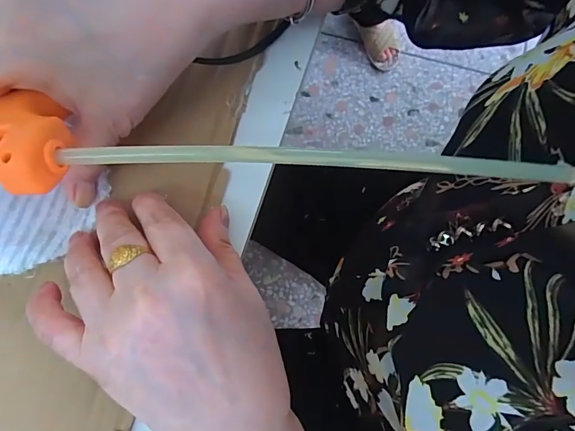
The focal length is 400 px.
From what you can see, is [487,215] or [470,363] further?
[487,215]

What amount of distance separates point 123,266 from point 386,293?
0.505ft

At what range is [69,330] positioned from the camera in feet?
0.568

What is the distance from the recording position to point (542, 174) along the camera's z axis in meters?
0.178

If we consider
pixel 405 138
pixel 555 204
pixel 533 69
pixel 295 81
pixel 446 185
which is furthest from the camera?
pixel 405 138

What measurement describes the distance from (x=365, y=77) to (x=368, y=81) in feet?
0.054

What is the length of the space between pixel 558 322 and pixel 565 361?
0.014m

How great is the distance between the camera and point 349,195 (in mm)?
511

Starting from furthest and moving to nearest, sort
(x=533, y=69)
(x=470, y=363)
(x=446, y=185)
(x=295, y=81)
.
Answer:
(x=295, y=81)
(x=446, y=185)
(x=533, y=69)
(x=470, y=363)

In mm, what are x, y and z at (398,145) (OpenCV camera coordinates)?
(309, -194, 1165)

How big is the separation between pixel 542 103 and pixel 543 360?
0.121 meters

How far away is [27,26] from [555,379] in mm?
249

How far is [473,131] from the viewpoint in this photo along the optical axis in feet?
0.754

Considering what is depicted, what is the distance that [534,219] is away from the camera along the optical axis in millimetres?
188

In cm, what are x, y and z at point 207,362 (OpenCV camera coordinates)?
(-3.4, 6.2, 16.5)

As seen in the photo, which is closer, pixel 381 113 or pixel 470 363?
pixel 470 363

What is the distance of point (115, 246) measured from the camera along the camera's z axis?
7.10 inches

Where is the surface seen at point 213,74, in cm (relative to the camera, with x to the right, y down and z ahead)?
(-4.8, -9.0, 26.2)

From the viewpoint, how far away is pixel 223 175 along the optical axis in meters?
0.248

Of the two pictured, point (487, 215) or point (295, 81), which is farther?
point (295, 81)

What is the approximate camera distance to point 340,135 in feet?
3.827

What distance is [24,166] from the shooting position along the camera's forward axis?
16.1 cm

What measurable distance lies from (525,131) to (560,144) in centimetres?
1.7
